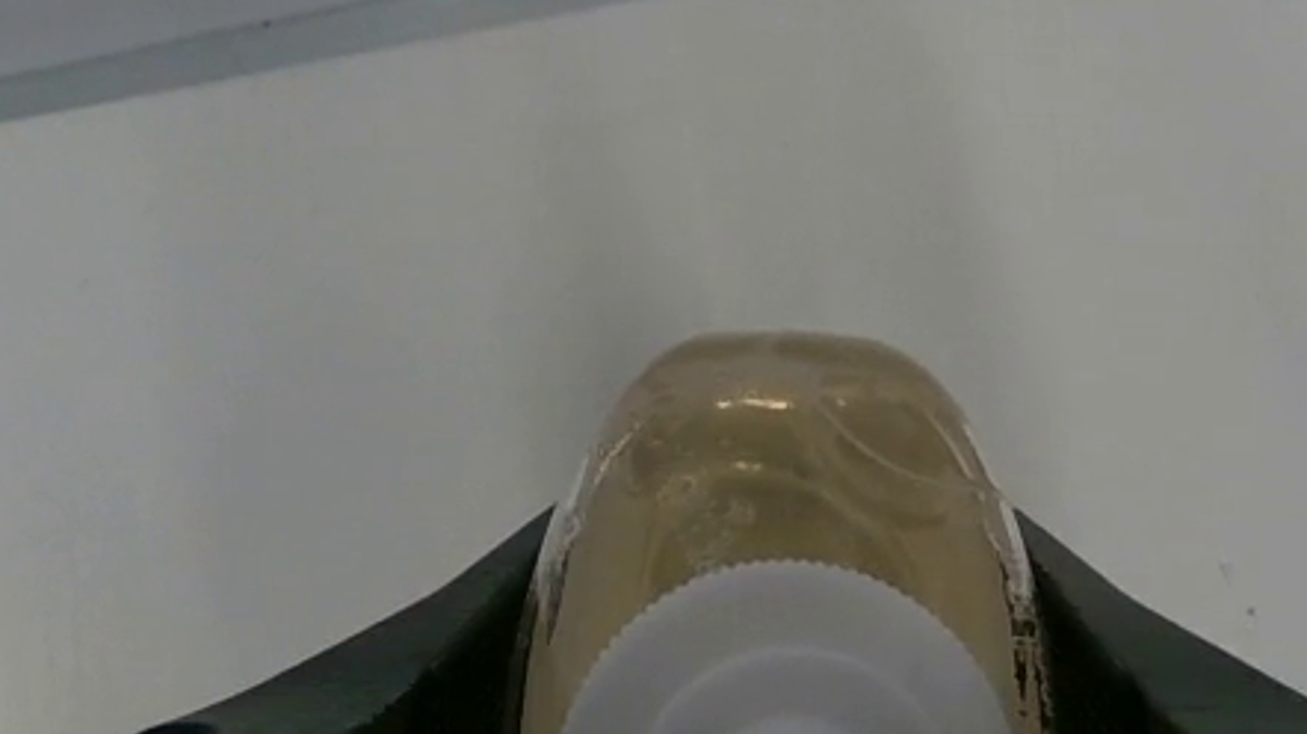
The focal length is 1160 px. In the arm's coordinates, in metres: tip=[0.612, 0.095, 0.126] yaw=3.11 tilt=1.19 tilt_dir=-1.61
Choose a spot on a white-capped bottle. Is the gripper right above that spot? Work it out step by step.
White-capped bottle: pixel (782, 652)
Going straight down, the gripper lands at: (791, 528)
Error right in the image ≈ 0.000 m
Error up in the image ≈ -0.022 m
Image right, in the arm's axes = (cos(yaw), sin(yaw)) = (cos(3.11), sin(3.11)) = (-1.000, 0.032)
Image up, in the arm's axes = (-sin(yaw), cos(yaw)) = (-0.032, -1.000)
Move = error right × image right + error up × image up = 0.000 × (-1.000, 0.032) + (-0.022) × (-0.032, -1.000) = (0.001, 0.022) m
Target = tip + move = (0.612, 0.095) + (0.001, 0.022) = (0.613, 0.117) m
Length of the move = √(0.001² + 0.022²) = 0.022 m
Lined up (within 0.02 m)? 0.022 ≥ 0.02, so no
